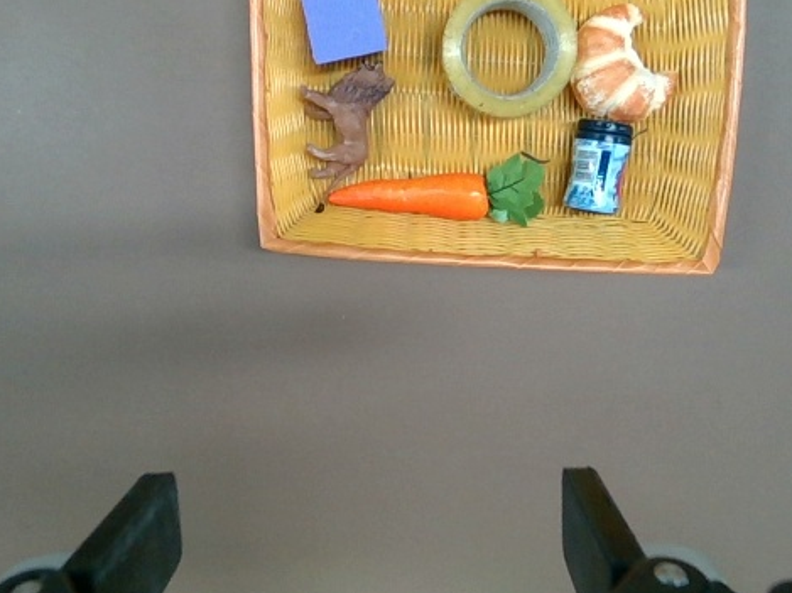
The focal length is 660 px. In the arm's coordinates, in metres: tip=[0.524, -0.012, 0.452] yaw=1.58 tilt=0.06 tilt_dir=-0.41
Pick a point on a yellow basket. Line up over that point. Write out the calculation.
Yellow basket: pixel (262, 70)
Spot straight below the gripper: (409, 231)
Offset right in the image ≈ -0.115 m
Offset up in the image ≈ 0.135 m
Image right, in the arm's axes = (cos(yaw), sin(yaw)) = (cos(1.58), sin(1.58)) = (-0.009, 1.000)
Image up, in the arm's axes = (-sin(yaw), cos(yaw)) = (-1.000, -0.009)
Move = offset right × image right + offset up × image up = -0.115 × (-0.009, 1.000) + 0.135 × (-1.000, -0.009) = (-0.134, -0.116) m
New position = tip + move = (0.524, -0.012) + (-0.134, -0.116) = (0.390, -0.128) m
Length of the move = √((-0.134)² + (-0.116)²) = 0.177 m
Lined up to begin with (within 0.02 m)? 0.177 ≥ 0.02, so no
